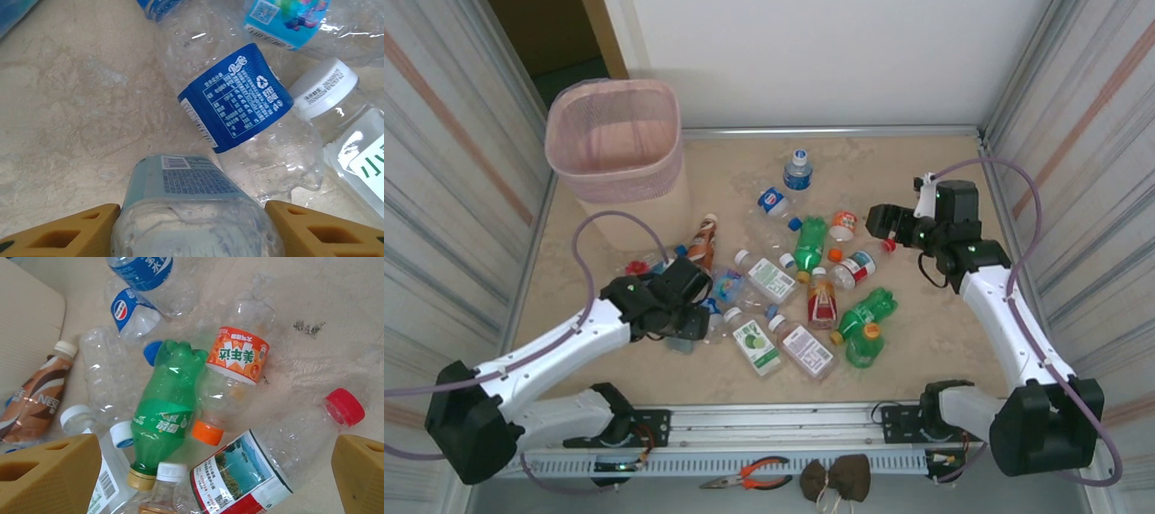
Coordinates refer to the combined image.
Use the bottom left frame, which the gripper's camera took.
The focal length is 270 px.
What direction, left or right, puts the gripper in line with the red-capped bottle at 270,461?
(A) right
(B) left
A
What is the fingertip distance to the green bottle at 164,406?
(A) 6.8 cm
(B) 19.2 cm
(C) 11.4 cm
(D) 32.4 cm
B
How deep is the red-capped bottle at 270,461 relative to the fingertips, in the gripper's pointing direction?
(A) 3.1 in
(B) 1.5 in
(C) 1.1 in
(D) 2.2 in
A
